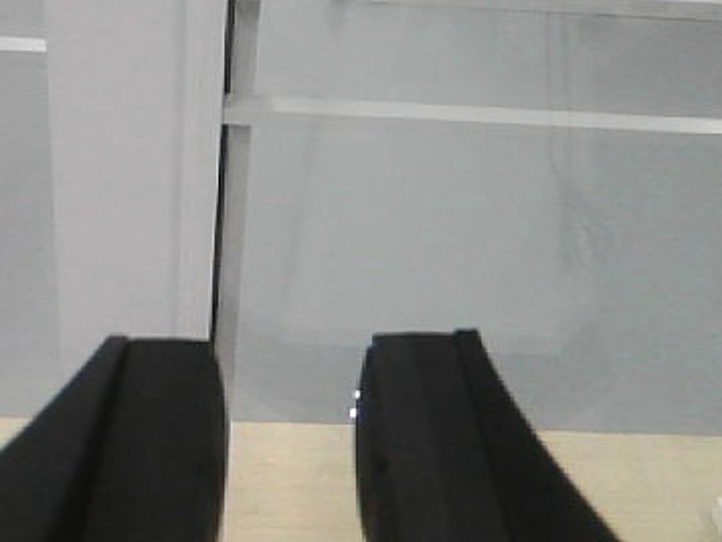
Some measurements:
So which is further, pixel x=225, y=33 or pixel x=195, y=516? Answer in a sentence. Measured from the camera, the farther of pixel x=225, y=33 and pixel x=195, y=516 is pixel x=225, y=33.
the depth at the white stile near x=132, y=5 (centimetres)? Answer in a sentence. The camera is separated from the white stile near x=132, y=5 by 39 centimeters.
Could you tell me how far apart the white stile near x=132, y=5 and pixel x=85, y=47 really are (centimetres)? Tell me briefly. Straight-line distance, the white stile near x=132, y=5 to pixel x=85, y=47: 3 centimeters.
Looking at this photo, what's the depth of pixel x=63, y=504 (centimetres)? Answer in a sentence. By my estimate, pixel x=63, y=504 is 8 centimeters from the camera.
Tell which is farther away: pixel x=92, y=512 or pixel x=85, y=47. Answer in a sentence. Between pixel x=92, y=512 and pixel x=85, y=47, the one lying at greater depth is pixel x=85, y=47.
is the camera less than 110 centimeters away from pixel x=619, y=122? Yep
